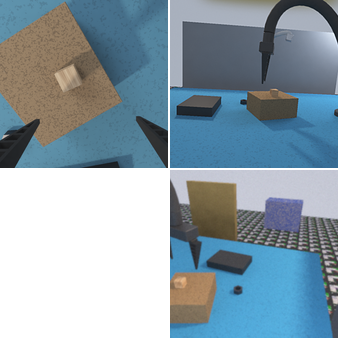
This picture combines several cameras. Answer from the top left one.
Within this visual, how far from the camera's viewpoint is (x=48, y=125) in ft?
0.73

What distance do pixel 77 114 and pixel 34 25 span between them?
0.440 feet

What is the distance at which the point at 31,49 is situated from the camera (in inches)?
7.75

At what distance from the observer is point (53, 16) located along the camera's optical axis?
0.619 feet

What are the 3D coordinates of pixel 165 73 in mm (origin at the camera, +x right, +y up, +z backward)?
(160, 20, -289)

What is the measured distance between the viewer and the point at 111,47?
27.4cm

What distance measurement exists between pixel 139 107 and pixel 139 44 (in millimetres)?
127

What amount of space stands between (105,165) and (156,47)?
0.27 meters

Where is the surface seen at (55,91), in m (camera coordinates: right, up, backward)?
(-0.040, -0.011, -0.211)

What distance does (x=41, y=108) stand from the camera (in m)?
0.22

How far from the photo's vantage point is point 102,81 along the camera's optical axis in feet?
0.69

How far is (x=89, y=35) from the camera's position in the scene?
0.880 ft

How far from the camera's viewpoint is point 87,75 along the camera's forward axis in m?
0.21

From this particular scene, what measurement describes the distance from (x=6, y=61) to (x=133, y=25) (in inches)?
8.59

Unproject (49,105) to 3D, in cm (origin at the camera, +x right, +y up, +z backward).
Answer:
(-4.9, -3.1, -21.5)

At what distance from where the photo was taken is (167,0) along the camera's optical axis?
259 mm
